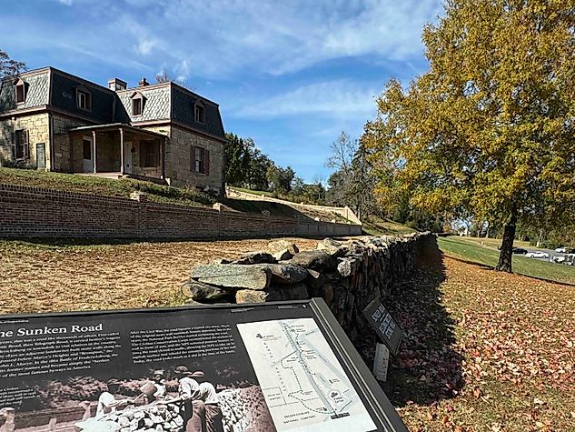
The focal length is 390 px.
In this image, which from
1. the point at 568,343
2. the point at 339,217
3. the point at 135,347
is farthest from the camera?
the point at 339,217

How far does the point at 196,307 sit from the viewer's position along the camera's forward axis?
2.40 m

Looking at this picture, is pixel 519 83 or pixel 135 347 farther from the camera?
pixel 519 83

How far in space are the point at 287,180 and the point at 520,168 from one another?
5260cm

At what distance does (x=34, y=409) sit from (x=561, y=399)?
5.19m

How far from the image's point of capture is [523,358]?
5.55 m

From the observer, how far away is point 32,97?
20611 mm

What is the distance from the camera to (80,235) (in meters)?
9.90

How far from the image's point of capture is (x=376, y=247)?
7.31 meters

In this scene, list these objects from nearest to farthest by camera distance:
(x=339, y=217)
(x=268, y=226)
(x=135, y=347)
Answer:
(x=135, y=347)
(x=268, y=226)
(x=339, y=217)

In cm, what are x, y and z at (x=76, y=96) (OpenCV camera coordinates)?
(-1139, -644, 2157)

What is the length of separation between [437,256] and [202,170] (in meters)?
14.3

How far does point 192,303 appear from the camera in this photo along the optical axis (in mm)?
3666

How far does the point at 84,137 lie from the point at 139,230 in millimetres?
12708

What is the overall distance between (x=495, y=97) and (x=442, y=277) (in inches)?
231

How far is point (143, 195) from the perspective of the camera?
14.7m

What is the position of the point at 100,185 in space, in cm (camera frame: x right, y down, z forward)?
(-725, -120, 1545)

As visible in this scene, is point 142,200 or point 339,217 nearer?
point 142,200

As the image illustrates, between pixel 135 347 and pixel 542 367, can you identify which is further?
pixel 542 367

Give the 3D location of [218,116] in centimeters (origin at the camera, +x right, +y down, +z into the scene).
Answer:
(-449, -646, 2580)

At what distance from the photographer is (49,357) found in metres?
1.89

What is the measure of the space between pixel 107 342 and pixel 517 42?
45.5 ft

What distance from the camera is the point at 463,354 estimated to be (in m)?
5.50
